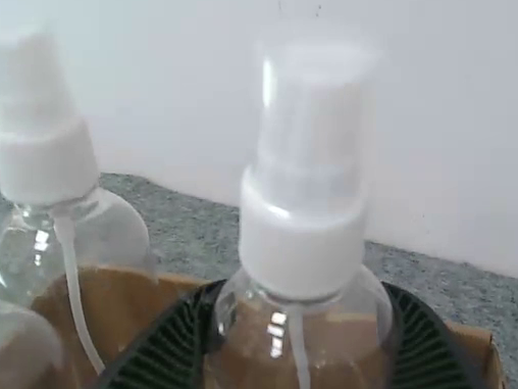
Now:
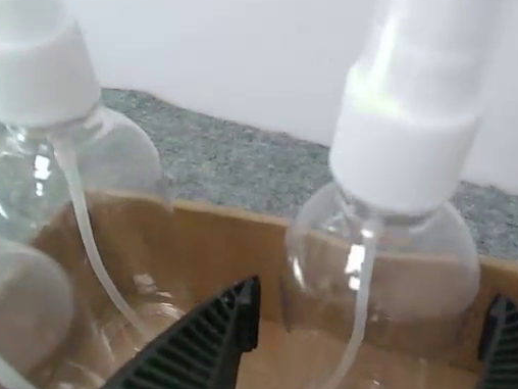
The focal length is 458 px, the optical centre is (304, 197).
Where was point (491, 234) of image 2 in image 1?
[466, 308]
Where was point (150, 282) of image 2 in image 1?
hidden
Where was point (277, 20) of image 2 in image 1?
[264, 114]
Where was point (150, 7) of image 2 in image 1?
[150, 102]
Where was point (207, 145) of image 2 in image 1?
[196, 225]
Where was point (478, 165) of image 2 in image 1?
[451, 243]
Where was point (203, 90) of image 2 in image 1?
[195, 175]
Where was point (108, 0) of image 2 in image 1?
[112, 96]
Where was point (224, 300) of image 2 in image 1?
on the gripper
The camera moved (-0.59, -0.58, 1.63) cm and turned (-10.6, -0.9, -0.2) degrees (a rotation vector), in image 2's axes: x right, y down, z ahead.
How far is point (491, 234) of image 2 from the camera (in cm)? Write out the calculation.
Same point in image 1: (466, 308)
Lens distortion: small
With the camera's turn undone = (466, 308) rotated by (10.6, 0.9, 0.2) degrees = (469, 222)
Parallax in x = 469 - 491 = -22 px
Pixels from centre = 469 - 304 = 165 px
Depth = (focal length * move right - pixels from centre * move ahead) / parallax = (458 * (-0.59) - 165 * 1.63) / (-22) = (-270.22 - 268.95) / (-22) = -539.17 / (-22) = 24.5 cm
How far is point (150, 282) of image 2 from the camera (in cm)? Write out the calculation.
Same point in image 1: hidden, so can't triangulate
Depth: about 19.3 cm
